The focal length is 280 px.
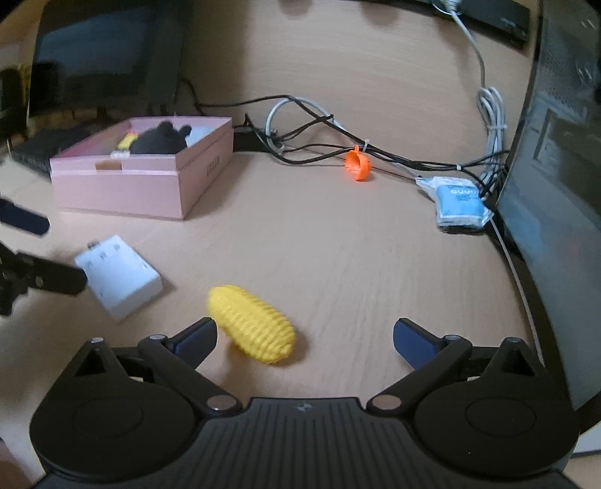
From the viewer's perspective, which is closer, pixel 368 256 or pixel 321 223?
pixel 368 256

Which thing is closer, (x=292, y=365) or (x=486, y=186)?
(x=292, y=365)

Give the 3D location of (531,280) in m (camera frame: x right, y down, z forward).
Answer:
(0.215, 0.023, 0.203)

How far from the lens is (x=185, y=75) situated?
472 mm

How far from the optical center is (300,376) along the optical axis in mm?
157

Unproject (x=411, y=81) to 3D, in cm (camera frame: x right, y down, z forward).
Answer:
(16.9, -27.9, 36.3)

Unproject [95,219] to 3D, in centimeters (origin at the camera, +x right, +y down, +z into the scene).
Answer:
(-23.9, -4.2, 25.0)

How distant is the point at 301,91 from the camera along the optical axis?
433 mm

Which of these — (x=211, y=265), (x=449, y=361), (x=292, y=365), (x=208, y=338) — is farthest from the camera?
(x=211, y=265)

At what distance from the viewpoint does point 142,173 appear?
0.762 feet

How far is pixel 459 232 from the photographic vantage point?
1.089 ft

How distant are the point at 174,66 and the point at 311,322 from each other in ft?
1.432

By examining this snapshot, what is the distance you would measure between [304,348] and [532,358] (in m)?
0.135

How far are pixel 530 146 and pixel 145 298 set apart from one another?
455 millimetres

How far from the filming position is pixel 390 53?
0.348m

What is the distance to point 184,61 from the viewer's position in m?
0.452

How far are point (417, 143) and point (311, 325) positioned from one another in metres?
0.373

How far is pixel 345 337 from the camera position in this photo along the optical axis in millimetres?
184

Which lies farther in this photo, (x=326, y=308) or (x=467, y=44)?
(x=467, y=44)

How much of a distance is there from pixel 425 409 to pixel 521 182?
0.353 metres

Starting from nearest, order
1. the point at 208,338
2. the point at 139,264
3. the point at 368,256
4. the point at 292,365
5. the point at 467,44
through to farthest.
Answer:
the point at 208,338, the point at 292,365, the point at 139,264, the point at 368,256, the point at 467,44

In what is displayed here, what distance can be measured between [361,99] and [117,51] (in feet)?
1.579

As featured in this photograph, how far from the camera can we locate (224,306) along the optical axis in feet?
0.475
